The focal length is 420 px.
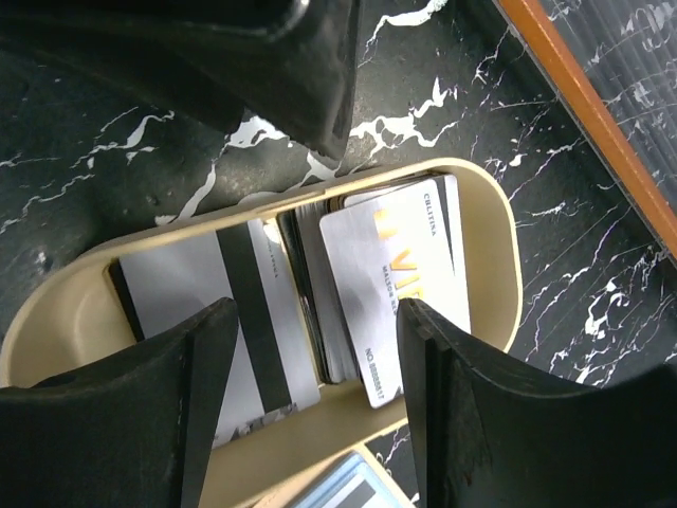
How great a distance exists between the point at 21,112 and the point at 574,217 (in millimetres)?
279

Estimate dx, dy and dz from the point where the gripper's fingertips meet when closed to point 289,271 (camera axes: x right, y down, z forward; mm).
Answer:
(-13, -11, 29)

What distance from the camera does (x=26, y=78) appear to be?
0.454 feet

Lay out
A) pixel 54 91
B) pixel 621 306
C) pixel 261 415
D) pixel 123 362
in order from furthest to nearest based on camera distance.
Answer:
pixel 621 306, pixel 261 415, pixel 54 91, pixel 123 362

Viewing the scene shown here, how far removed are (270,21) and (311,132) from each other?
0.040 metres

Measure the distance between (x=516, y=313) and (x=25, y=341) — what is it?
0.184 metres

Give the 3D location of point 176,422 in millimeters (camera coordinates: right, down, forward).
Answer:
(-35, 35, 88)

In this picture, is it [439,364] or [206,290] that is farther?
[206,290]

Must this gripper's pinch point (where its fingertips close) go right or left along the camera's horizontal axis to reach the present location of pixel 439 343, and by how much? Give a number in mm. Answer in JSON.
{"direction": "right", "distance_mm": 32}

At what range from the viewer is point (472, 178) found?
0.169 m

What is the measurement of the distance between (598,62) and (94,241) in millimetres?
281

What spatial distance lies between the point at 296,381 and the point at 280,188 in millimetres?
85

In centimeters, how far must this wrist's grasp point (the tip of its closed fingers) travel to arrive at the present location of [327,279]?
2.3

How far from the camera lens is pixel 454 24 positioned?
20.0 centimetres

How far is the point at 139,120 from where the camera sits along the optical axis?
0.154 metres

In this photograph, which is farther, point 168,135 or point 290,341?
point 290,341

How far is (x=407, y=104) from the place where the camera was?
0.646ft

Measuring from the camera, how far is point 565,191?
24.8 centimetres

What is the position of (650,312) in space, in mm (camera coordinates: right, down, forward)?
(229, 40, 304)

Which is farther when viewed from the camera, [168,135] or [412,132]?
[412,132]

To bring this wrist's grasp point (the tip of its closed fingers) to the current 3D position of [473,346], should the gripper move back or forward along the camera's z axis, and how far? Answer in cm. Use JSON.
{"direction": "back", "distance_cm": 5.5}

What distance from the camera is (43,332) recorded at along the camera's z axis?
0.130 metres

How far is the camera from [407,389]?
0.425 ft

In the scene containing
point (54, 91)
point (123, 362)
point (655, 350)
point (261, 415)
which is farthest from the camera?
point (655, 350)

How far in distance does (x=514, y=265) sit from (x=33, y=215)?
190 millimetres

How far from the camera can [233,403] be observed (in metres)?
0.175

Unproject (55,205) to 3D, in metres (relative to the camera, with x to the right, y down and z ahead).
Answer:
(-0.102, -0.019, 0.147)
